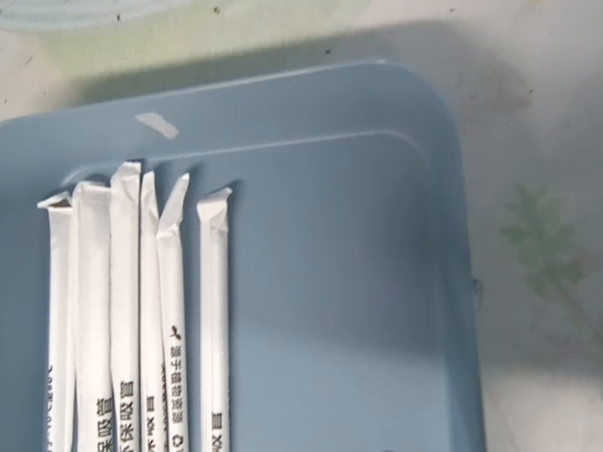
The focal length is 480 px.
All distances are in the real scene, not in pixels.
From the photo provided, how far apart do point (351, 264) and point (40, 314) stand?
0.139 m

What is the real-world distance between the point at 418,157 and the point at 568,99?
0.054m

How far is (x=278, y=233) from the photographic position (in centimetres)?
19.0

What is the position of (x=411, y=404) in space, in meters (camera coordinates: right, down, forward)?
(0.039, 0.058, 0.172)

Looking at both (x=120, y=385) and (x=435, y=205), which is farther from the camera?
(x=120, y=385)

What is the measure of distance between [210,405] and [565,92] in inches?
6.68

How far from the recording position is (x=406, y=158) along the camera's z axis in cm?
17.9

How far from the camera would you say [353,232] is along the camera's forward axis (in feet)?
0.598

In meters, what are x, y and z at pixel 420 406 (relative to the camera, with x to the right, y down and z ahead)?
(0.042, 0.059, 0.171)

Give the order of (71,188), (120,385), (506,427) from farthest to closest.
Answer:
(71,188) → (120,385) → (506,427)

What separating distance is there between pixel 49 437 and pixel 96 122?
0.126 m

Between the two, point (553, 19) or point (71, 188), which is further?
point (71, 188)

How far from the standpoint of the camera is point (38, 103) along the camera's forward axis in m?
0.230

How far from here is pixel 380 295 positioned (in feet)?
0.583

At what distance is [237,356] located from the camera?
190mm

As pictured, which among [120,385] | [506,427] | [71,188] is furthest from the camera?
[71,188]

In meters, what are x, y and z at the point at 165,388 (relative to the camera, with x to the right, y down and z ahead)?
(-0.055, 0.061, 0.195)

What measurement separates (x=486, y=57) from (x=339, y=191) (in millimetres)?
71

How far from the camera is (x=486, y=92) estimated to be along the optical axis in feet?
0.576

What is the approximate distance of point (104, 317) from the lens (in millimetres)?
202

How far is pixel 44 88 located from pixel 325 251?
0.525ft

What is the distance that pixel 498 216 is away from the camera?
0.562ft

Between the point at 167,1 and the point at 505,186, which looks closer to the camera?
the point at 505,186
